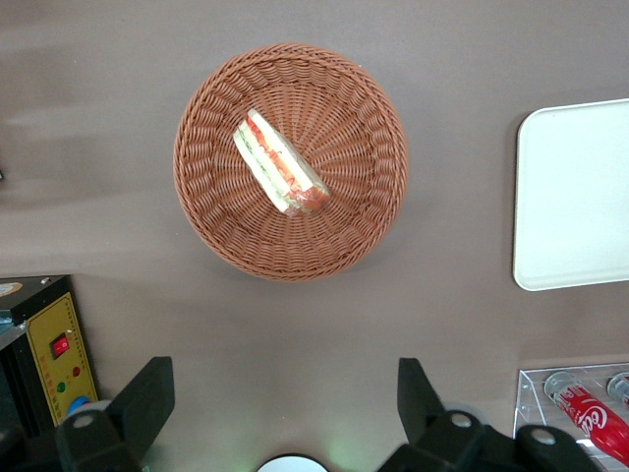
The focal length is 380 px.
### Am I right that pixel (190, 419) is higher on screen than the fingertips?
no

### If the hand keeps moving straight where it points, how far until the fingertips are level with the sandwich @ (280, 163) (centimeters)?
approx. 28.5 cm

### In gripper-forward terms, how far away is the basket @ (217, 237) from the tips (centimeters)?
approx. 35.1 cm

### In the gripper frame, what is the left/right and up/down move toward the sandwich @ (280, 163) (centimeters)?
2.7 cm left; 9.4 cm up

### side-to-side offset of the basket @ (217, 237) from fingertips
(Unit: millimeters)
119 mm left

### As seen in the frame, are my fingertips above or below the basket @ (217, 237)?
below

